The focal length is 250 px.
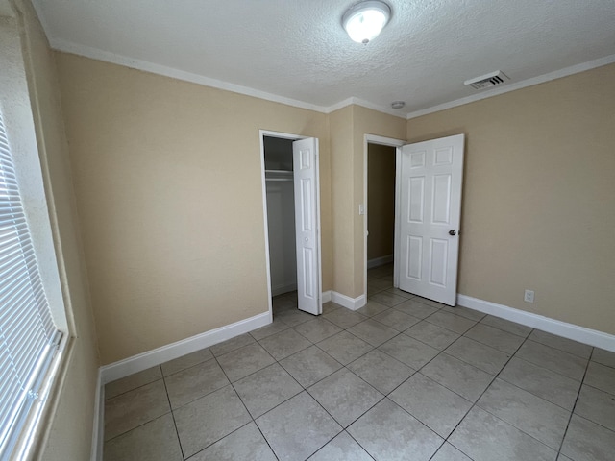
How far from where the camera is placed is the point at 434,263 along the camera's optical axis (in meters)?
3.23

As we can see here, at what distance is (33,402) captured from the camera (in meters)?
0.85

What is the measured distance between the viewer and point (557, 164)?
2352mm

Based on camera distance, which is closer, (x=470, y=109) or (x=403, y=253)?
(x=470, y=109)

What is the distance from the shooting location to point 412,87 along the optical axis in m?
2.56

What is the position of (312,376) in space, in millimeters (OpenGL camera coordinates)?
(43, -1183, -2006)

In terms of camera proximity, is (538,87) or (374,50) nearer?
(374,50)

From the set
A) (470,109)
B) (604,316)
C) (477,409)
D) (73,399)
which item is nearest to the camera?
(73,399)

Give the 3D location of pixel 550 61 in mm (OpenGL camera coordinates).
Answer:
(2046, 1422, -2096)

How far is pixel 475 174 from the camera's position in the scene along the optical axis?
114 inches

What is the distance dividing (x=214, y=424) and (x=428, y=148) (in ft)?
11.4

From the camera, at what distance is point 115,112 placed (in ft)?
6.15

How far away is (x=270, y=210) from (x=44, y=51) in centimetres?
239

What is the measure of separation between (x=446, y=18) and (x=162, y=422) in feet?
10.3

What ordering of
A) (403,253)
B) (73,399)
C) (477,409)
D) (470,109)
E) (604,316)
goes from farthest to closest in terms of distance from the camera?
(403,253)
(470,109)
(604,316)
(477,409)
(73,399)

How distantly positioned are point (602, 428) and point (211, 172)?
10.8 feet

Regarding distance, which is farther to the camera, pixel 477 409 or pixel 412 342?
pixel 412 342

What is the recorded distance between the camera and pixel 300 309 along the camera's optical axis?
10.4 feet

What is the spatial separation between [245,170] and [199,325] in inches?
61.9

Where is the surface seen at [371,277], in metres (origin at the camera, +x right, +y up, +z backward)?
(1.12, -0.81, -4.34)

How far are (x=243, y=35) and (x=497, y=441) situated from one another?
298cm

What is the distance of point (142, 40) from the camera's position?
5.60 ft

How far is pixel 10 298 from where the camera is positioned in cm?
87
